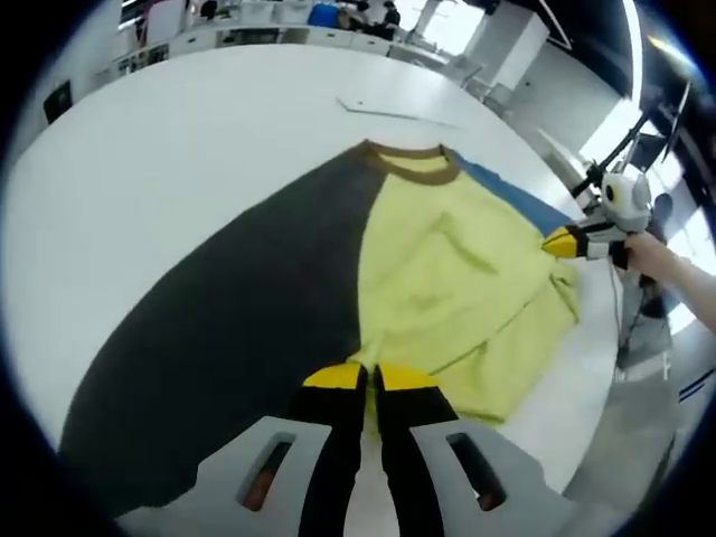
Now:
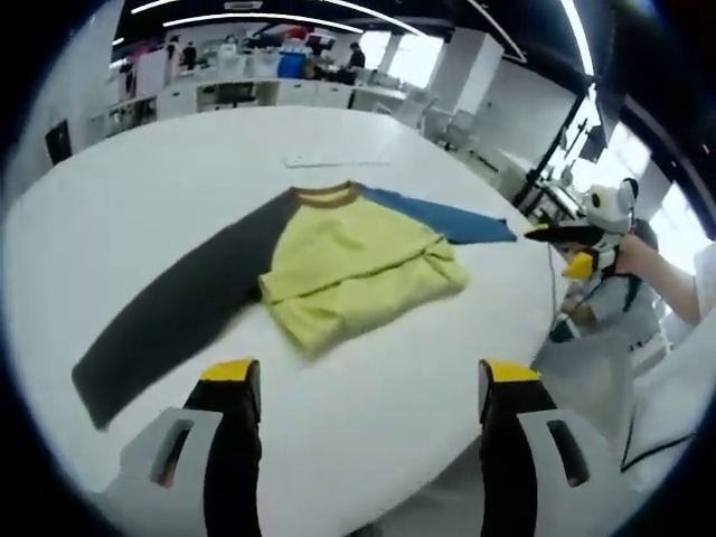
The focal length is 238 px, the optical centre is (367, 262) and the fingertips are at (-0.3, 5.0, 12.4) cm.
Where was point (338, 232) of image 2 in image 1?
[456, 233]
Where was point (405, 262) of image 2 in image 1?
[539, 293]
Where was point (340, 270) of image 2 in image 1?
[481, 319]
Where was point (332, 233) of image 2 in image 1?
[445, 232]
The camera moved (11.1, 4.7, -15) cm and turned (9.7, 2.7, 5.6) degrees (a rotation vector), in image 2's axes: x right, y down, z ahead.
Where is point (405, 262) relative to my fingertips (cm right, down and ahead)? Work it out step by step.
Match in image 1: (539, 293)
Lens distortion: too large to triangulate
Depth ≈ 34.4 cm
Right of the camera = (x - centre x) * depth / focal length = (405 - 367) * 34.4 / 238 = 5.5 cm
Down from the camera = (y - centre y) * depth / focal length = (262 - 262) * 34.4 / 238 = 0.0 cm
Offset = (right, down, depth) - fingertips = (5.5, 0.0, 34.4) - (-0.3, 5.0, 12.4) = (5.8, -5.0, 22.0) cm
Would closing now pinch that exact spot? no
